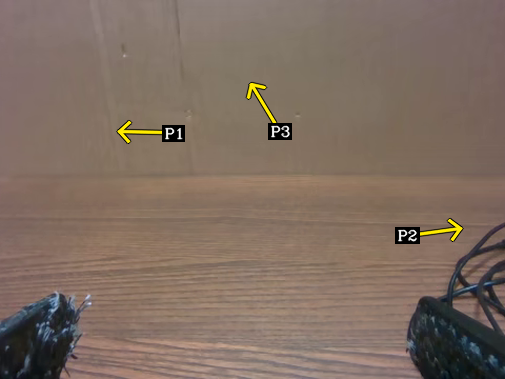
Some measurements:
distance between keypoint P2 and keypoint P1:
0.573 meters
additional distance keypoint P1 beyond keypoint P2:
0.176 meters
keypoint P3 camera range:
0.571 meters
